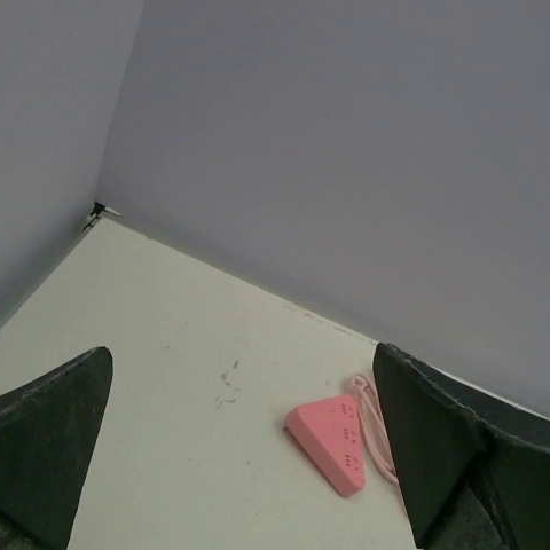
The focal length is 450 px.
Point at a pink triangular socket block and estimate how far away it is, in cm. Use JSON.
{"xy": [325, 426], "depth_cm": 61.9}
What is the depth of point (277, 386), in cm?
68.9
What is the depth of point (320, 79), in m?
0.652
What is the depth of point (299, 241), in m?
0.817
